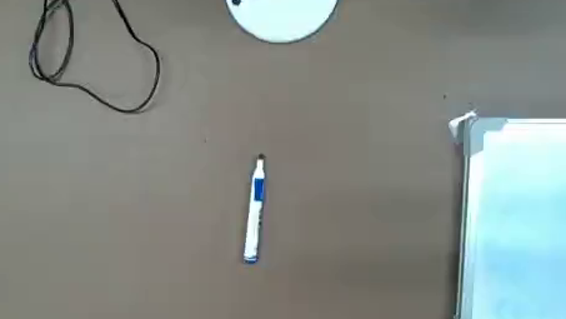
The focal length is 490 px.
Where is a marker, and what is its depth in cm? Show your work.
Pixel: (254, 212)
Opposite edges: (250, 263), (261, 154)
Span in pixels = sqrt((261 - 250)^2 + (263 - 154)^2) = 110 px
Physical span: about 13.9 cm
Distance = focal length * physical span / span in pixels = 490 * 13.9 / 110 = 61.9 cm
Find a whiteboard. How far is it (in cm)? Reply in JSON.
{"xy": [541, 233], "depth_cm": 59.4}
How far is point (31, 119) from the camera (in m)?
0.617
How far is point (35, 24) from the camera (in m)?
0.605
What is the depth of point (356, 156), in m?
0.607
